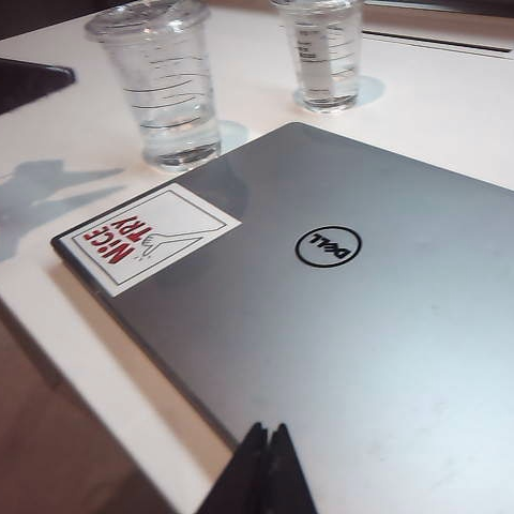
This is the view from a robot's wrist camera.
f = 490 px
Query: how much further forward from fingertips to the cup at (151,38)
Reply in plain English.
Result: Looking down the gripper's axis, the fingertips are behind the cup at (151,38) by 326 mm.
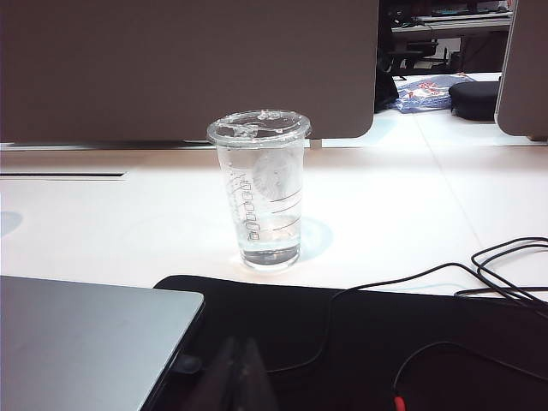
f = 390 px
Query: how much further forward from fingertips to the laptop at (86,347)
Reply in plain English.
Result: Looking down the gripper's axis, the fingertips are behind the laptop at (86,347) by 128 mm.
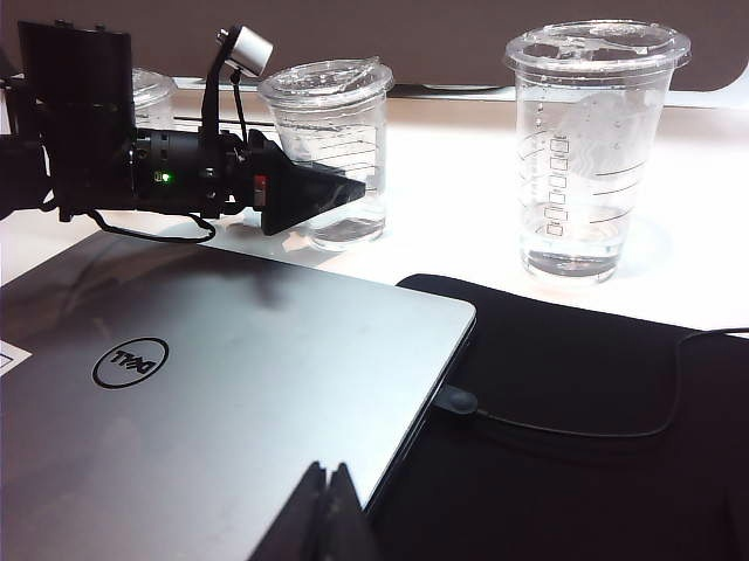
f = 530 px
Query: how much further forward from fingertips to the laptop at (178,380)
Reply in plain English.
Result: Looking down the gripper's axis, the fingertips are behind the laptop at (178,380) by 147 mm.
